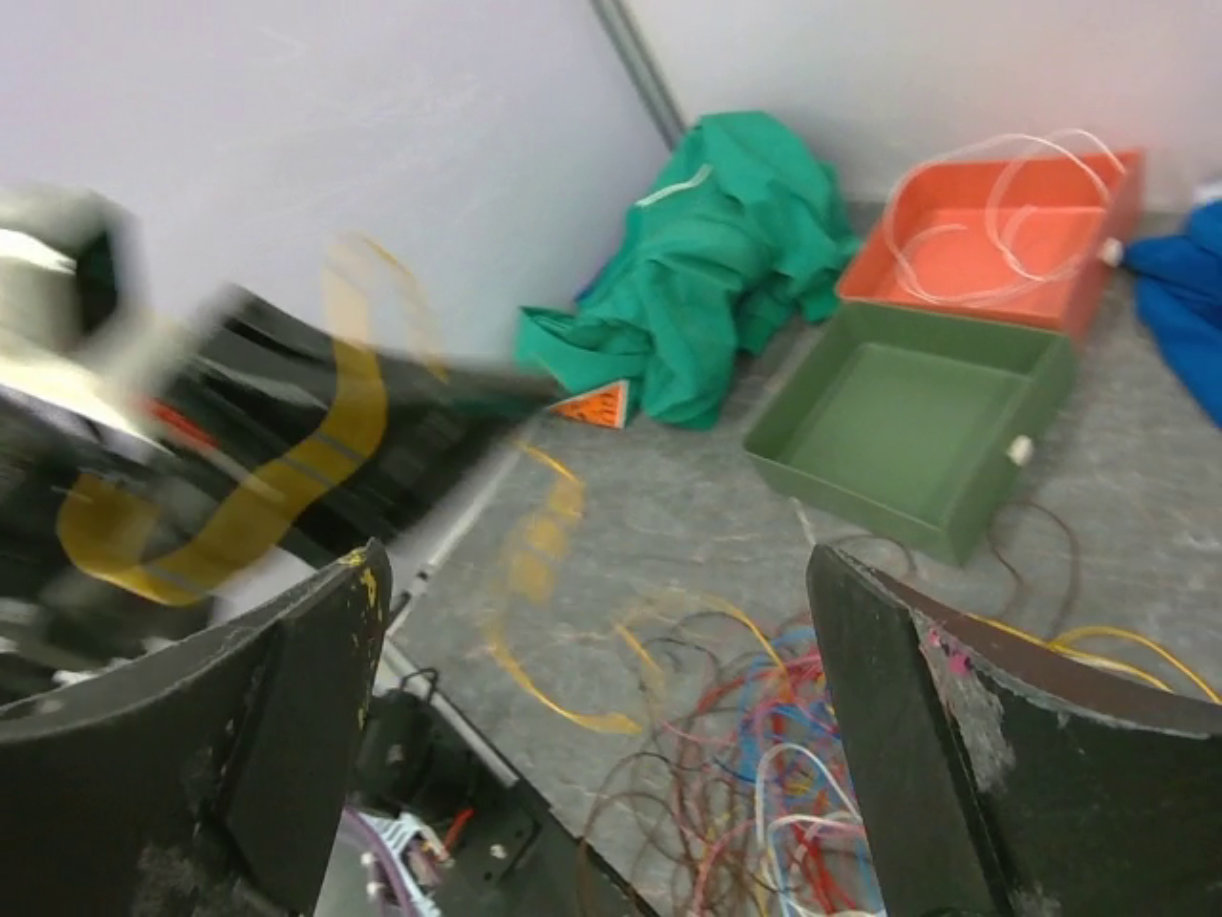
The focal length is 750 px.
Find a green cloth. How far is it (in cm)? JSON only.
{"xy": [732, 253], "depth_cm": 71.3}
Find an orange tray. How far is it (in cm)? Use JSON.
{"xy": [1066, 224], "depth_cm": 67.1}
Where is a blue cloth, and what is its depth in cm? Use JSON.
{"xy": [1177, 268], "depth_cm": 56.2}
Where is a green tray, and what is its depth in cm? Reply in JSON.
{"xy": [905, 425], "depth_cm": 64.3}
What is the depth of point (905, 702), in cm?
10.2
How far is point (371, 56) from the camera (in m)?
0.737
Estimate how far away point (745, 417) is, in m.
0.746
